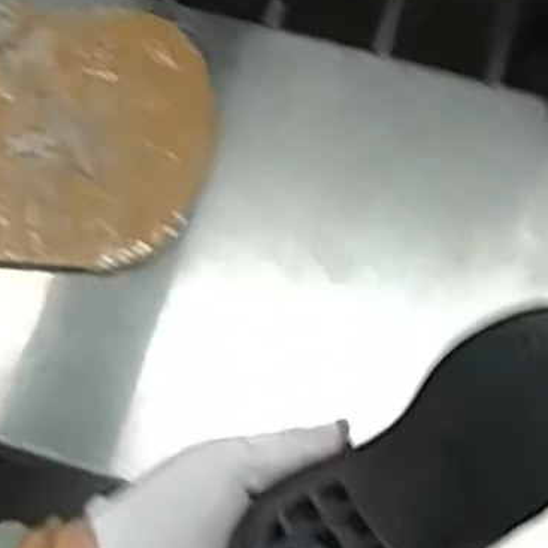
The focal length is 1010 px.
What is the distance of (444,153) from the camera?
51.2 cm

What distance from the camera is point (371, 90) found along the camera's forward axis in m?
0.518

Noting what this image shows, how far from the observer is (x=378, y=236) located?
500 mm

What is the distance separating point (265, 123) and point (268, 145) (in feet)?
0.040

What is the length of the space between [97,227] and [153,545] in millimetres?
166

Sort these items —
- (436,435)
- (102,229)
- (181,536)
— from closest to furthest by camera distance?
(181,536), (436,435), (102,229)

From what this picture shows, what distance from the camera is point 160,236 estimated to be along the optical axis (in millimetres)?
490

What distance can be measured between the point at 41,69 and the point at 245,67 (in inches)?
4.12

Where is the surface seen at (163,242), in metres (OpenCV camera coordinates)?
(-0.054, -0.016, 0.491)

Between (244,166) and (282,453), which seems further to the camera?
(244,166)

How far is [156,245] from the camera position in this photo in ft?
1.607

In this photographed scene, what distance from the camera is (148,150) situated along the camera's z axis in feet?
1.624

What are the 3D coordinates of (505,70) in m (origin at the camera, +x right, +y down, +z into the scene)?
(0.128, -0.112, 0.549)

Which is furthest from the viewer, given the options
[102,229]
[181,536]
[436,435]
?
[102,229]

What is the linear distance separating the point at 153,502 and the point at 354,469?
80 mm

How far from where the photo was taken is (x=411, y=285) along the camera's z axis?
0.494 metres

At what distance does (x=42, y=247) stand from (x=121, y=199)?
0.044 m

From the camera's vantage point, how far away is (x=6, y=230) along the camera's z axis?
487 mm

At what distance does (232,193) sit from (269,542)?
179 mm

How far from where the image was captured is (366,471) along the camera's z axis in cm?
40.7

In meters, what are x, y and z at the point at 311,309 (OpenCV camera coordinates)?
(0.018, 0.017, 0.493)

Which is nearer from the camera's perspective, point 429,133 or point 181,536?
point 181,536

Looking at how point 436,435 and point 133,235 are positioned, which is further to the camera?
point 133,235
